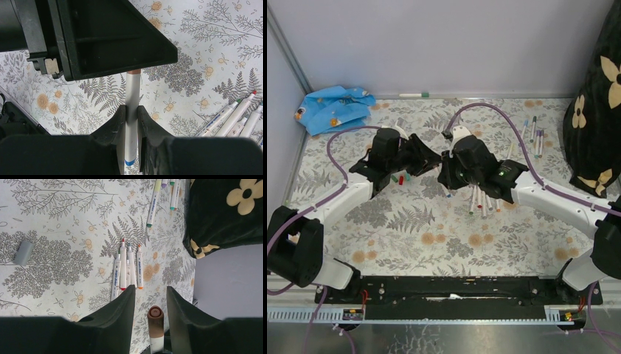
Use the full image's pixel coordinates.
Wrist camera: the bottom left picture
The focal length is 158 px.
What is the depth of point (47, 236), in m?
0.214
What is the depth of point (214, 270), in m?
0.749
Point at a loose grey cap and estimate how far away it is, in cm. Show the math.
Pixel: (23, 252)
Opposite edges: (18, 264), (29, 241)
Apparent span = √((29 − 18)² + (264 − 241)²) = 25 px
True span ≈ 3.0 cm
Depth = focal length × true span ÷ apparent span = 158 × 3.0 ÷ 25 = 19.0 cm
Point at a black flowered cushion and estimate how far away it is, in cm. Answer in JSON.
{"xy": [239, 212], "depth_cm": 46.1}
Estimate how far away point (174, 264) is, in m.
0.554
